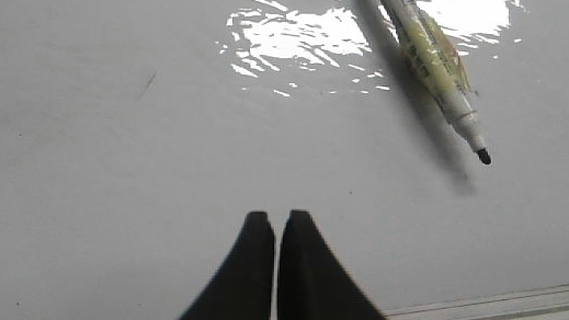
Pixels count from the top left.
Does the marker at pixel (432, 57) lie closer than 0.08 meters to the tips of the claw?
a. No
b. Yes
a

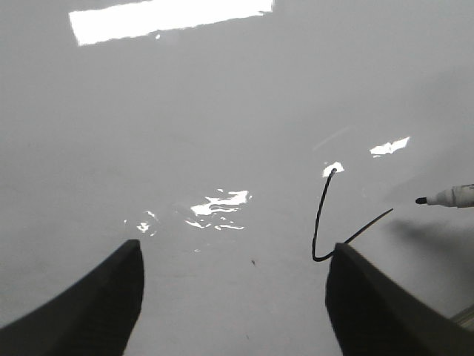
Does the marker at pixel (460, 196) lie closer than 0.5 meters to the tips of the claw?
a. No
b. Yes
b

